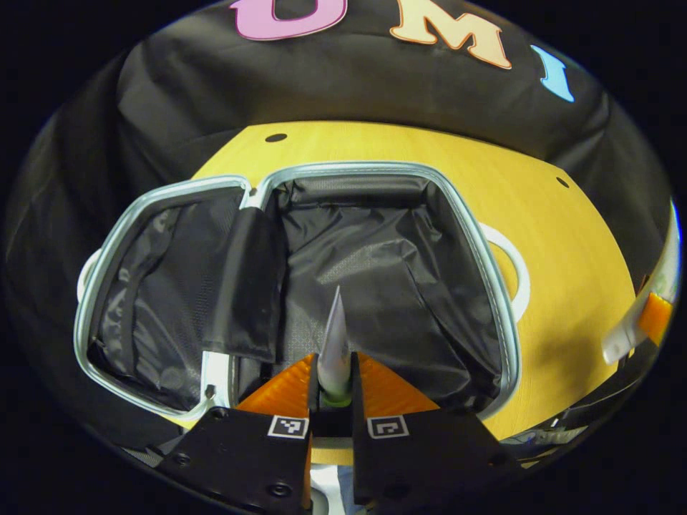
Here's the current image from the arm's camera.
The spot at 275,400 closer than 20 cm to the lens? Write 1 for yes and 0 for no.
Answer: 1
How much is the distance from the spot at 355,398 to the pale blue suitcase at 497,307?
Answer: 14.5 cm.
Which would the camera see as farther away: the pale blue suitcase at 497,307 or the spot at 403,396?
Answer: The pale blue suitcase at 497,307.
Now find how far the spot at 403,396 is from the spot at 247,272.
Answer: 15.4 cm.
Check which of the spot at 499,123 and the spot at 498,271 is farther from the camera.
Answer: The spot at 499,123.
